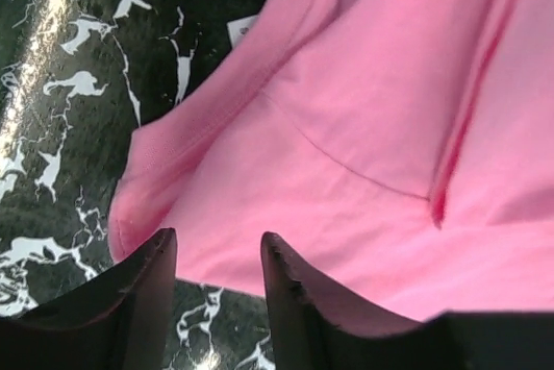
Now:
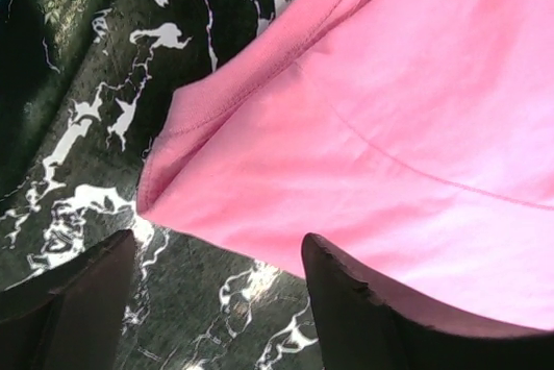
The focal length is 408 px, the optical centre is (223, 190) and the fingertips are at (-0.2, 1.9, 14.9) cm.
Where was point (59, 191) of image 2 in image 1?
out of view
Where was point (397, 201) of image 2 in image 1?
[379, 222]
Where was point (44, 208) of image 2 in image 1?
out of view
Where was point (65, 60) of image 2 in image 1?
out of view
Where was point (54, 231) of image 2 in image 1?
out of view
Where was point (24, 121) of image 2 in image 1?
out of view
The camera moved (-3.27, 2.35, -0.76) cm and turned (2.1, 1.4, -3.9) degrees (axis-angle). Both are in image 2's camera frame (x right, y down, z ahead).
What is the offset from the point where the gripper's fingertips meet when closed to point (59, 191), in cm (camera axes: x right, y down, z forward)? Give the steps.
Match in image 1: out of view, so can't triangulate
Depth by eye ≈ 18.1 cm
Right of the camera = (x - centre x) * depth / focal length = (59 - 223) * 18.1 / 408 = -7.3 cm
Down from the camera = (y - centre y) * depth / focal length = (191 - 190) * 18.1 / 408 = 0.0 cm
From the fingertips = (right, down, depth) - fingertips = (-7.3, 0.0, 18.1) - (-0.2, 1.9, 14.9) = (-7.1, -1.9, 3.2) cm
Between the fingers? no
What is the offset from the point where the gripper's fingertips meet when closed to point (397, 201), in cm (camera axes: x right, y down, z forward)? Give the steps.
Match in image 1: (379, 222)
Lens distortion: small
With the camera's turn undone = (379, 222) rotated by (-2.1, -1.4, 3.9) degrees = (365, 247)
Parallax in y = 247 - 201 = 46 px
Pixels from centre = 247 - 190 = 57 px
Depth = (focal length * move down - pixels from centre * move ahead) / parallax = (408 * 2.35 - 57 * (-0.76)) / 46 = (958.8 - (-43.32)) / 46 = 1002.12 / 46 = 21.8 cm
Right of the camera = (x - centre x) * depth / focal length = (397 - 223) * 21.8 / 408 = 9.3 cm
Down from the camera = (y - centre y) * depth / focal length = (201 - 190) * 21.8 / 408 = 0.6 cm
From the fingertips = (right, down, depth) - fingertips = (9.3, 0.6, 21.8) - (-0.2, 1.9, 14.9) = (9.5, -1.3, 6.9) cm
Between the fingers? no
